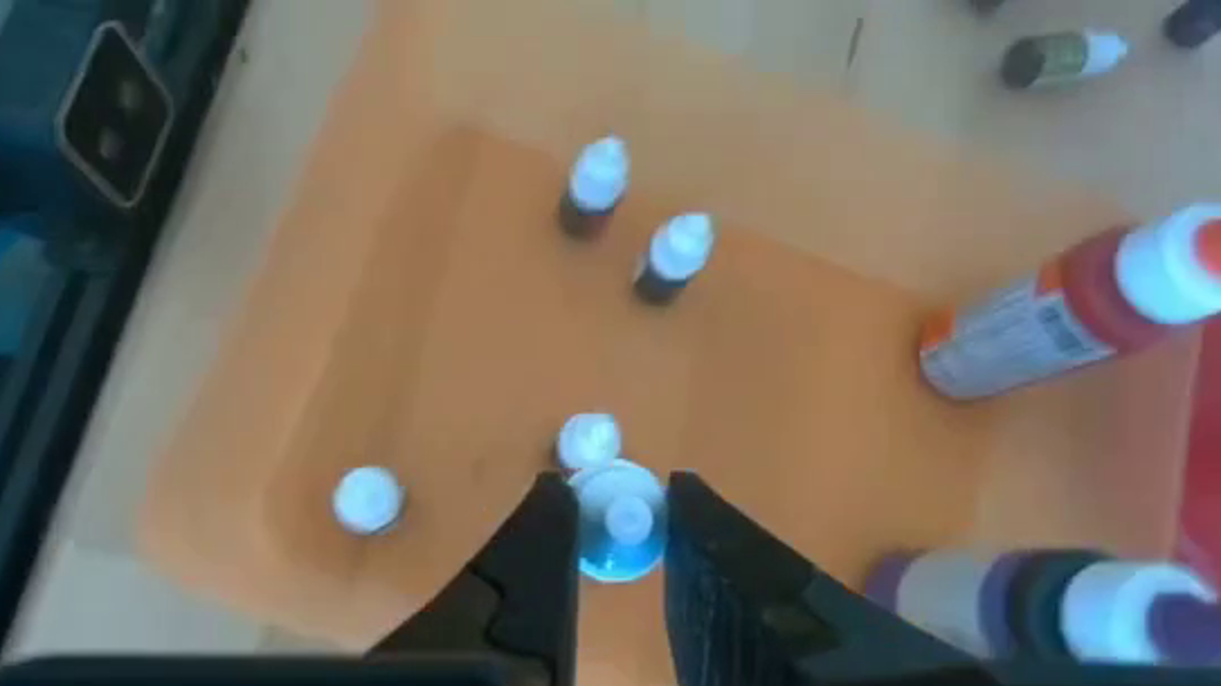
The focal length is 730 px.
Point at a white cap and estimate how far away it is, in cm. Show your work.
Pixel: (369, 491)
Edges: (342, 525), (392, 475)
Size in pixels = √((392 - 342)² + (525 - 475)²) = 71 px
Actual size ≈ 1.8 cm
Depth = focal length · actual size / size in pixels = 730 · 1.8 / 71 = 18.5 cm
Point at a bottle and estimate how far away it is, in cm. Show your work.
Pixel: (1150, 277)
Edges: (1076, 245), (1113, 356)
Size in pixels = √((1113 - 1076)² + (356 - 245)²) = 117 px
Actual size ≈ 3.2 cm
Depth = focal length · actual size / size in pixels = 730 · 3.2 / 117 = 20.0 cm
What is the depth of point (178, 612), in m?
0.221
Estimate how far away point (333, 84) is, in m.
0.267
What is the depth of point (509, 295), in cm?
25.6
